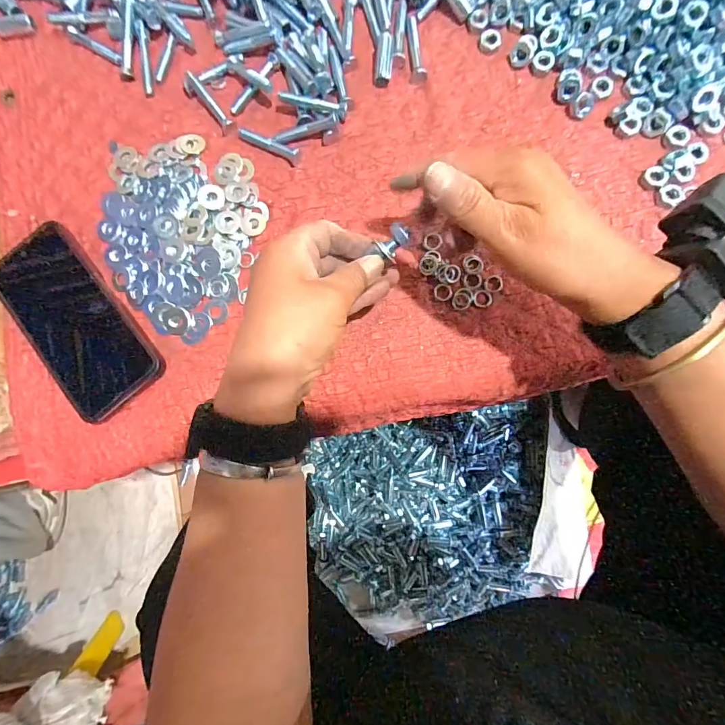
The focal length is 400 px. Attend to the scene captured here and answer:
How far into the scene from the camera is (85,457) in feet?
1.06

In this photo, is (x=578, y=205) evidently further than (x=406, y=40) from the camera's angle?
No

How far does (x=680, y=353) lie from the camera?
21.2 cm

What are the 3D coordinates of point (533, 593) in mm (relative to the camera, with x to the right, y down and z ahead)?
(292, 398, 688)

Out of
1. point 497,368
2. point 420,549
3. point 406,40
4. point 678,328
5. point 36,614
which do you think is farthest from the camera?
point 36,614

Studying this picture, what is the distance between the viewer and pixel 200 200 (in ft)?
1.10

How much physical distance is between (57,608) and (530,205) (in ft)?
3.42

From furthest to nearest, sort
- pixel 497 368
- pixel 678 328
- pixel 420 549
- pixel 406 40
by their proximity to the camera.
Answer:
pixel 420 549 > pixel 406 40 > pixel 497 368 > pixel 678 328

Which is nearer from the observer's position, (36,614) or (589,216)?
(589,216)

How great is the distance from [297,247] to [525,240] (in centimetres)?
12.4

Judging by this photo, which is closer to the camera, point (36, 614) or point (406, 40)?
point (406, 40)

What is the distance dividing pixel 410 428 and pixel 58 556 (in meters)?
0.75

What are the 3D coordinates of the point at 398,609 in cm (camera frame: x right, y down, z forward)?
(6.3, 44.4, 70.8)

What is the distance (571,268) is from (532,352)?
115 millimetres

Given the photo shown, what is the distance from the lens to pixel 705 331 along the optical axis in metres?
0.21

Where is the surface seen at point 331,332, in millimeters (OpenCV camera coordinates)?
(-18, -16, 220)

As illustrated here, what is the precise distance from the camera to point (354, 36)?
349 mm

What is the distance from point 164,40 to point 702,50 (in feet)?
1.42

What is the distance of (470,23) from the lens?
0.35m

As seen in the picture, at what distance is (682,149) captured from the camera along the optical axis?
32.2 centimetres

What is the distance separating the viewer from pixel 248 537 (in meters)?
0.21

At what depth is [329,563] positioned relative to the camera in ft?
2.36

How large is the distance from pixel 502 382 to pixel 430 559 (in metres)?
0.46
